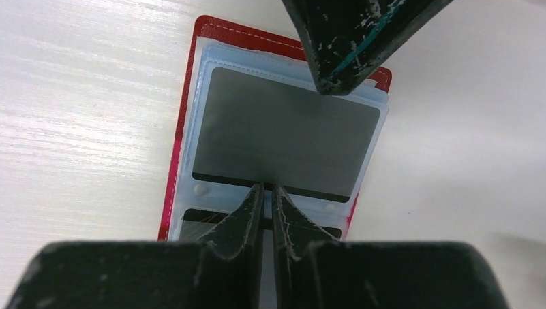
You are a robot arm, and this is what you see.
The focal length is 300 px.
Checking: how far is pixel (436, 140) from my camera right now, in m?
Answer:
The depth is 0.180 m.
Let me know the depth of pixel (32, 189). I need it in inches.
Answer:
The camera is 5.1 in from pixel (32, 189).
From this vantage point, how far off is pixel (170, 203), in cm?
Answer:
Close to 14.3 cm.
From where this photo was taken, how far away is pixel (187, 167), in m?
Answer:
Roughly 0.137 m.
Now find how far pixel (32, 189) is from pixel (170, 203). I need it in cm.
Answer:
5.9 cm
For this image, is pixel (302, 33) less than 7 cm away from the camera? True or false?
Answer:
false
